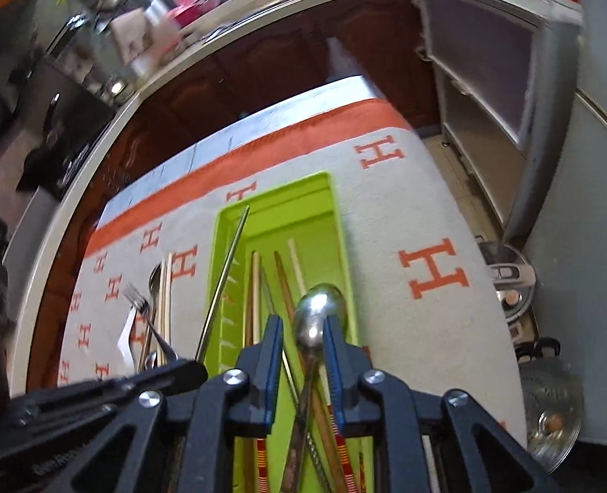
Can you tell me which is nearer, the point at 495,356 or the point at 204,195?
the point at 495,356

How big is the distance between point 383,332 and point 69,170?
106.5 centimetres

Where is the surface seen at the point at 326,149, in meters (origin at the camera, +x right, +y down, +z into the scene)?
(0.028, -0.119, 0.325)

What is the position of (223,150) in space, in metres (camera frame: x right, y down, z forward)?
(-0.135, -0.164, 0.441)

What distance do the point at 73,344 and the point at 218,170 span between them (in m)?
0.426

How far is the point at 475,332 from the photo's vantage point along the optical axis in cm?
16.6

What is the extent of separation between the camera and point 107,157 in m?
0.693

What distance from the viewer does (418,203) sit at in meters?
0.238

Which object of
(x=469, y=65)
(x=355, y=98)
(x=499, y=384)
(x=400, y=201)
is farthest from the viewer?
(x=469, y=65)

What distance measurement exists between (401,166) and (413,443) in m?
0.263

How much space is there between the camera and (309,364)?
193mm

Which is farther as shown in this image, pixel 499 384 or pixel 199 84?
pixel 199 84

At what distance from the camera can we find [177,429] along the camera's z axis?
0.205 feet

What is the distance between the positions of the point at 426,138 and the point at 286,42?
72.1 cm

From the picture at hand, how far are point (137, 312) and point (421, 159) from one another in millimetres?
397

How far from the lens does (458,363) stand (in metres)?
0.160

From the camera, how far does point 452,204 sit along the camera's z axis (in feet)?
0.764

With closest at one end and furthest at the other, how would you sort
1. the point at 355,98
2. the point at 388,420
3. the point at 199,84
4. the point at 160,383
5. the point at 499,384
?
the point at 388,420 < the point at 160,383 < the point at 499,384 < the point at 355,98 < the point at 199,84

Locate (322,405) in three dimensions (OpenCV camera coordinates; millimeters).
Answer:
(14, 117, 181)

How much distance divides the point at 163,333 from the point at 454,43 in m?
0.938

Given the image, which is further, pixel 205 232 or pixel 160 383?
pixel 205 232

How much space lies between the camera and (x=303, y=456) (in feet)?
0.537

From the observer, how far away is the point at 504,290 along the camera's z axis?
1.965 ft
